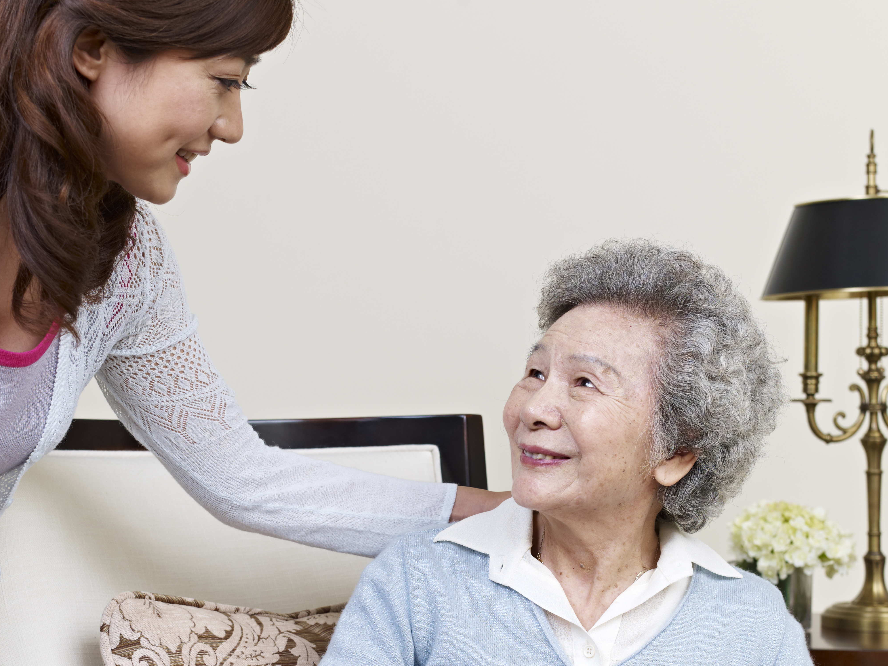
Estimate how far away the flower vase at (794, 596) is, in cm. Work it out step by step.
Endpoints: (785, 577), (810, 629)
Physical span ~ 10.4 cm
Span in the image = sqrt((810 - 785)**2 + (629 - 577)**2) = 58 px
Focal length ~ 1130 px
Distance from the camera = focal length * physical span / span in the image = 1130 * 10.4 / 58 = 202.6 cm
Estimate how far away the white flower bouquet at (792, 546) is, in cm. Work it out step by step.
Endpoints: (731, 542), (853, 542)
Physical span ~ 21.7 cm
Span in the image = 853 - 731 = 122 px
Distance from the camera = focal length * physical span / span in the image = 1130 * 21.7 / 122 = 201.0 cm
